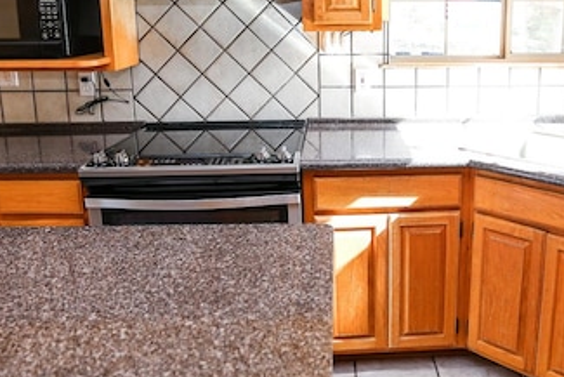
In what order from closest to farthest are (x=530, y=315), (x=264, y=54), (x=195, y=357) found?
(x=195, y=357) < (x=530, y=315) < (x=264, y=54)

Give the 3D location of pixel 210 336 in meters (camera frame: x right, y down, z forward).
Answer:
(-0.11, 0.24, 0.97)

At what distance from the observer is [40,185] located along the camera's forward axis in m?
2.26

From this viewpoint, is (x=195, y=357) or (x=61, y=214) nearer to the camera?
(x=195, y=357)

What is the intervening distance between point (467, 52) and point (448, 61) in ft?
0.36

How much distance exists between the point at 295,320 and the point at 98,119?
2.02m

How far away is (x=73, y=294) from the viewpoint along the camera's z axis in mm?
1160

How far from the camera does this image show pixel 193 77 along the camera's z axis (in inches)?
102

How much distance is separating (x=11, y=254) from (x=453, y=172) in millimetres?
1394

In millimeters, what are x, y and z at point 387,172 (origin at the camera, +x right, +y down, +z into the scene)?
(400, -59, 2024)

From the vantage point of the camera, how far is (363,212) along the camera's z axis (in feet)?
6.84

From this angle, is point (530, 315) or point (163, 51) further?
point (163, 51)

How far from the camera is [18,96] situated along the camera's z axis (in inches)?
108

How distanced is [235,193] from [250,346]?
118 cm

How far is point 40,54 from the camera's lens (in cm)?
228

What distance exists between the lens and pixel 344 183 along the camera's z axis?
206 centimetres

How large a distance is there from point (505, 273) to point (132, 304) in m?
1.41

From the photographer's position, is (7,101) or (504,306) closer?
(504,306)

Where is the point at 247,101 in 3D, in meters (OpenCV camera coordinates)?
(-0.15, -0.41, 2.60)

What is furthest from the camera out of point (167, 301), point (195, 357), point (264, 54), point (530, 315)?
point (264, 54)

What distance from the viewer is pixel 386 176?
6.67 ft

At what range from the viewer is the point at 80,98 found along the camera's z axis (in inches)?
107

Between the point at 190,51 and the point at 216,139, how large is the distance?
0.46 meters
